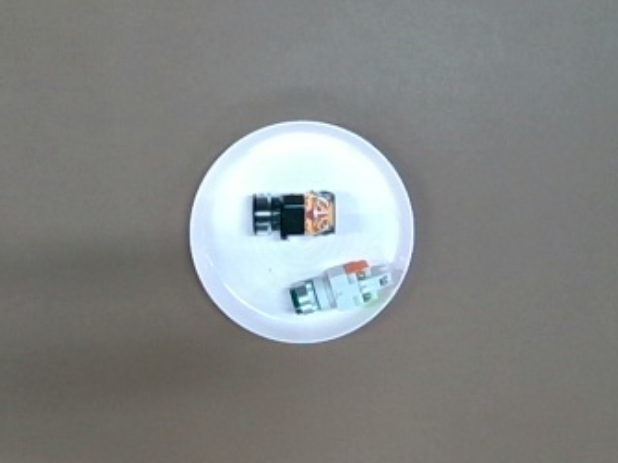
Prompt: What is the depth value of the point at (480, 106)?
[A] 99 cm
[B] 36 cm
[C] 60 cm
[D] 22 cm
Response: C

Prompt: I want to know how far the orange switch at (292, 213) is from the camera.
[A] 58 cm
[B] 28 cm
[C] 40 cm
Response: A

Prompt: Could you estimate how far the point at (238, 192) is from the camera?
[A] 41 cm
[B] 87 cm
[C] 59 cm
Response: C

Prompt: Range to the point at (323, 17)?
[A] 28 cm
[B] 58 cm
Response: B

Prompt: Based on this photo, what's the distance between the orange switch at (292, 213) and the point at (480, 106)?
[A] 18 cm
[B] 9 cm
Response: A

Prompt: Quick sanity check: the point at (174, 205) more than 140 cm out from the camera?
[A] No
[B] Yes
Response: A

